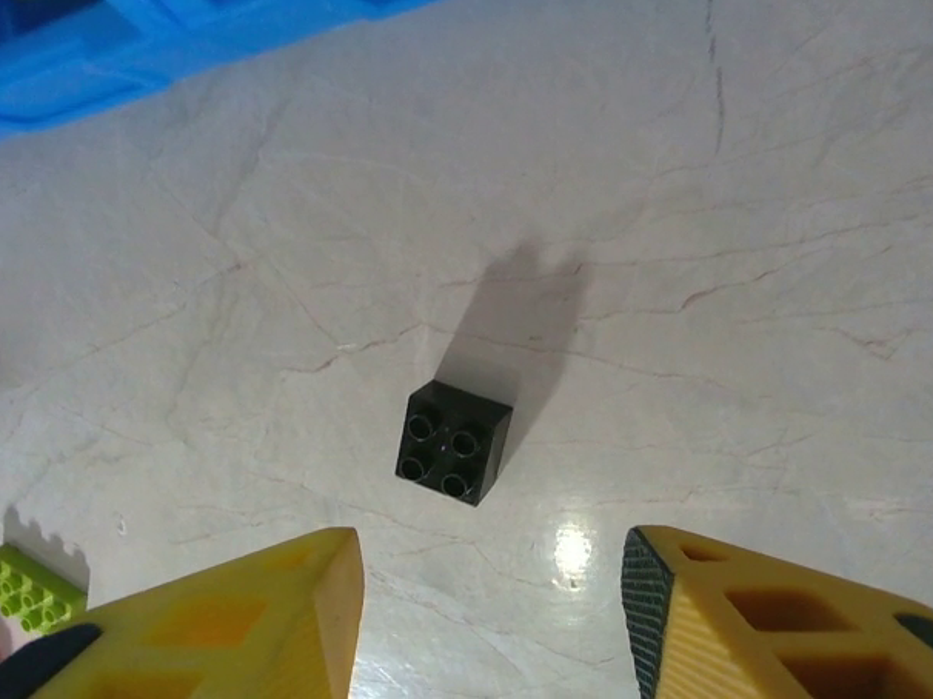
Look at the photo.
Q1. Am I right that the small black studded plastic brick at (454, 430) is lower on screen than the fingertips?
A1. no

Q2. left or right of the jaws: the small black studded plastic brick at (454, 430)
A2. left

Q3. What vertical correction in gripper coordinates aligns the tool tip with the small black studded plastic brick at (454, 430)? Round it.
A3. 5 cm down

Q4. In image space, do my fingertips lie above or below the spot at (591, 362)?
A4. below

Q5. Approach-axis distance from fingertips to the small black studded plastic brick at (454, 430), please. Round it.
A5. approximately 10 cm

